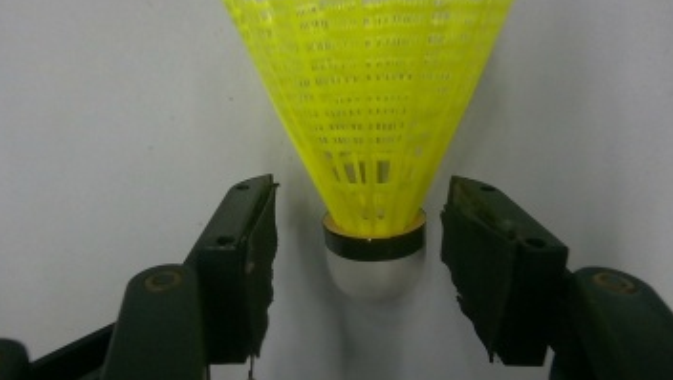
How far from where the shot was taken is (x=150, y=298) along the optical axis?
60 millimetres

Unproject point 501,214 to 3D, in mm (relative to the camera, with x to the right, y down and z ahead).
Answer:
(31, 5, 80)

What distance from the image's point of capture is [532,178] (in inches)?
5.03

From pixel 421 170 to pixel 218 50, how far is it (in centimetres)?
7.5

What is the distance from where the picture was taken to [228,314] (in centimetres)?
6.9

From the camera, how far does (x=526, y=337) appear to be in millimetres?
74

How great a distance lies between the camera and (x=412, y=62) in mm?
64

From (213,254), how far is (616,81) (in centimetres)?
12.8

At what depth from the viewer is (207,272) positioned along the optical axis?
6.7 cm

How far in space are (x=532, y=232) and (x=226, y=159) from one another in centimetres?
8.4

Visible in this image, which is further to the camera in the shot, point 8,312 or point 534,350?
point 8,312

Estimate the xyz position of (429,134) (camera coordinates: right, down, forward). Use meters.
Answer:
(0.016, -0.010, 0.073)

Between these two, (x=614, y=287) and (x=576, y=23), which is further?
(x=576, y=23)

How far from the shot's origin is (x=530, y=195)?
5.05 inches

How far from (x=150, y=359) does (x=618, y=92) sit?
0.142 m

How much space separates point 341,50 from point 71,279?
11.1 centimetres

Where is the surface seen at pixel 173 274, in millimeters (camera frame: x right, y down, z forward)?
(-26, 14, 66)

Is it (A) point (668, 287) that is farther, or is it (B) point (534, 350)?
(A) point (668, 287)

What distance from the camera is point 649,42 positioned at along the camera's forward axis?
127mm

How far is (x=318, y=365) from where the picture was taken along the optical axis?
128 millimetres

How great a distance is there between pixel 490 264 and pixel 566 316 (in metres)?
0.015
